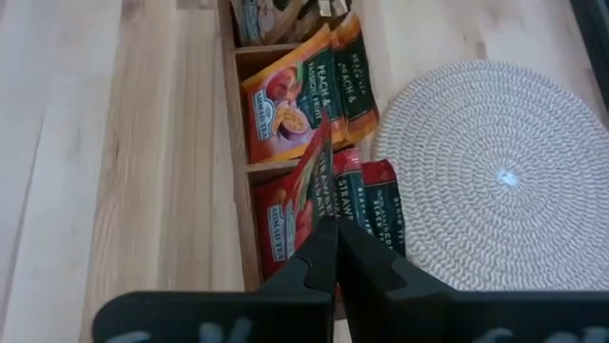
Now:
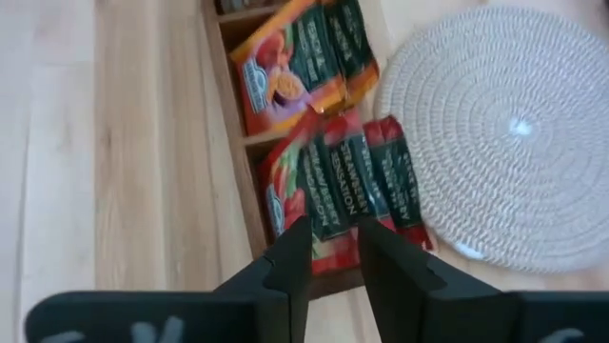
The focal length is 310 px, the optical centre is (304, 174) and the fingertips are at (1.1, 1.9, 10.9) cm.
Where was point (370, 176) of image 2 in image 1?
[363, 213]
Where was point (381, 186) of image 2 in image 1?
[371, 224]
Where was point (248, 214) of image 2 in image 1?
[244, 235]
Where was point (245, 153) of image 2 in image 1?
[247, 179]
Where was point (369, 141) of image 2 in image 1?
[365, 180]
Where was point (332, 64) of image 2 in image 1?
[337, 105]
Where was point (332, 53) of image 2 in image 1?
[338, 96]
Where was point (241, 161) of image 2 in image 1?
[242, 185]
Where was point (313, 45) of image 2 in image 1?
[321, 86]
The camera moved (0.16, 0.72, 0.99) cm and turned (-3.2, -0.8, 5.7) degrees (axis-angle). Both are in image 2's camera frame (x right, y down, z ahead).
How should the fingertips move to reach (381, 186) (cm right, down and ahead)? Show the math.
Match in image 1: (371, 224)
Lens distortion: small
Corrected for the turn = (371, 224) rotated by (3.2, 0.8, -5.7) degrees = (379, 199)
Parallax in y = 199 - 186 = 13 px
Pixels from centre = 199 - 174 = 25 px
Depth = (focal length * move down - pixels from centre * move ahead) / parallax = (310 * 0.72 - 25 * 0.99) / 13 = (223.2 - 24.75) / 13 = 198.45 / 13 = 15.3 cm
Right of the camera = (x - centre x) * depth / focal length = (381 - 304) * 15.3 / 310 = 3.8 cm
Down from the camera = (y - centre y) * depth / focal length = (186 - 174) * 15.3 / 310 = 0.6 cm
Offset = (right, down, depth) - fingertips = (3.8, 0.6, 15.3) - (1.1, 1.9, 10.9) = (2.7, -1.3, 4.4) cm
If I closed now, would that point be between the fingertips? no
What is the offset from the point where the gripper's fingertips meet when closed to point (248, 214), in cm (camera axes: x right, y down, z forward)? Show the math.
Match in image 1: (244, 235)
Lens distortion: small
Corrected for the turn = (244, 235) rotated by (3.2, 0.8, -5.7) degrees = (254, 222)
Parallax in y = 222 - 214 = 8 px, too small to triangulate
Depth by eye: about 15.6 cm
Right of the camera = (x - centre x) * depth / focal length = (248 - 304) * 15.6 / 310 = -2.8 cm
Down from the camera = (y - centre y) * depth / focal length = (214 - 174) * 15.6 / 310 = 2.0 cm
Offset = (right, down, depth) - fingertips = (-2.8, 2.0, 15.6) - (1.1, 1.9, 10.9) = (-3.9, 0.1, 4.7) cm
If I closed now, would that point be between the fingertips? no
